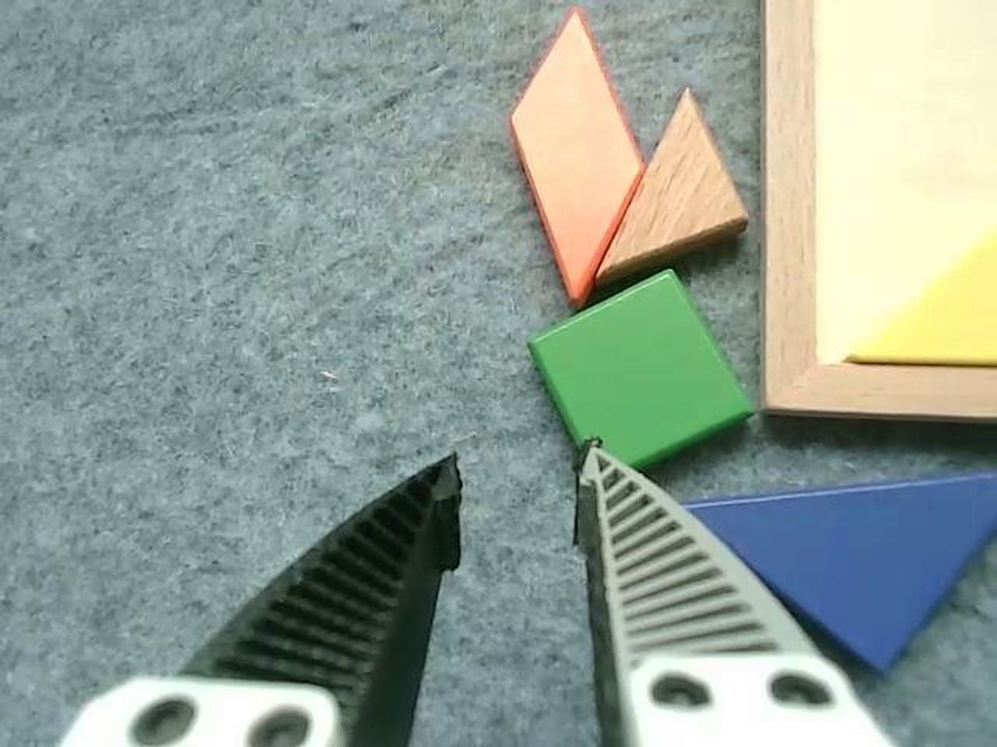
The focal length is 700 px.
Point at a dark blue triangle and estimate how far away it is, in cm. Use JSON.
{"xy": [873, 545], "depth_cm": 13.0}
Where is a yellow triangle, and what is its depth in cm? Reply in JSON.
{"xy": [943, 319], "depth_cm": 13.5}
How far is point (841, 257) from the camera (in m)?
0.147
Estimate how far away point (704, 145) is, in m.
0.154
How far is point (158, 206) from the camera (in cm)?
19.5
